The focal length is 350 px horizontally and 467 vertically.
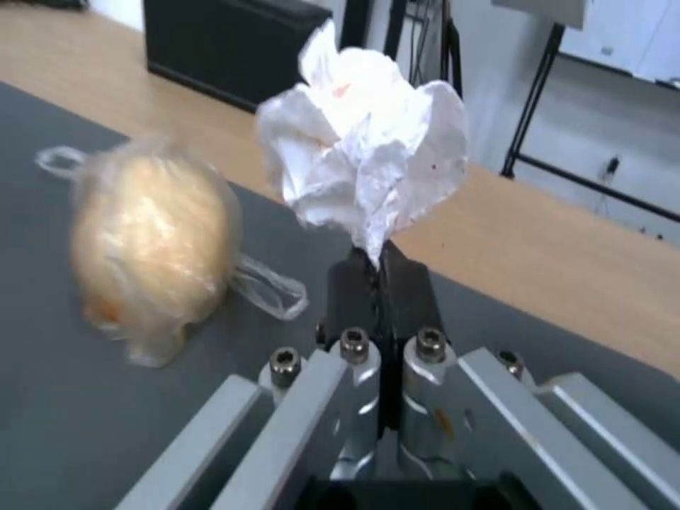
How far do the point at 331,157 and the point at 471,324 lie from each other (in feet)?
0.574

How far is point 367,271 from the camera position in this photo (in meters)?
0.121

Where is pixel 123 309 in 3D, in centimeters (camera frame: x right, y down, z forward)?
(-10.5, 2.0, 16.6)

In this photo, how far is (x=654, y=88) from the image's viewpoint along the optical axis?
206.9 centimetres

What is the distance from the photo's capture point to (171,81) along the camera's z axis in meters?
0.417

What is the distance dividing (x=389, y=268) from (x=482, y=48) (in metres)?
2.525

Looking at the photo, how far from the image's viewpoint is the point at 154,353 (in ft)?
0.551

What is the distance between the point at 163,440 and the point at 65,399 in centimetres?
4.4

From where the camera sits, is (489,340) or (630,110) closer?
(489,340)

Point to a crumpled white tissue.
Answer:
(365,151)

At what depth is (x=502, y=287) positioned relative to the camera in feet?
0.948

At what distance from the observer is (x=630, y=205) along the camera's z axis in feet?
7.632

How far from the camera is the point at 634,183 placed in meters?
2.307

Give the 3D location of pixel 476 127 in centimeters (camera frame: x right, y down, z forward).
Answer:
(96.1, -67.9, 244.6)

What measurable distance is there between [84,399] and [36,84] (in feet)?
1.038

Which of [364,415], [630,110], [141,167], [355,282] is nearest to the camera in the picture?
[364,415]

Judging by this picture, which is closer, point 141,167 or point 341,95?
point 341,95

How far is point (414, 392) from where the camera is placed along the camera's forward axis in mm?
91
